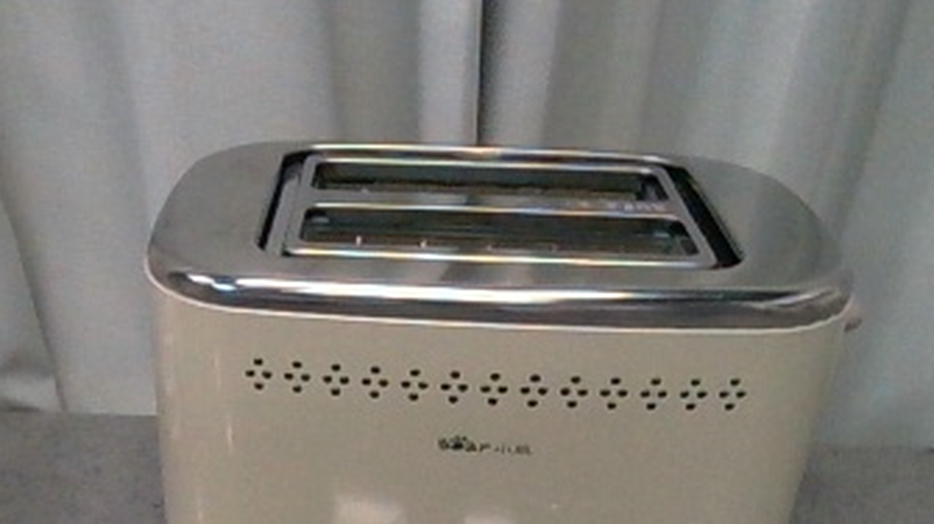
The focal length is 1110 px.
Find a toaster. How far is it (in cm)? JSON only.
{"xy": [500, 427], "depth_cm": 38.7}
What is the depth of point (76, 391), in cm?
67.2
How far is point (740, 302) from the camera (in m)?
0.363
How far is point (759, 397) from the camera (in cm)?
37.8
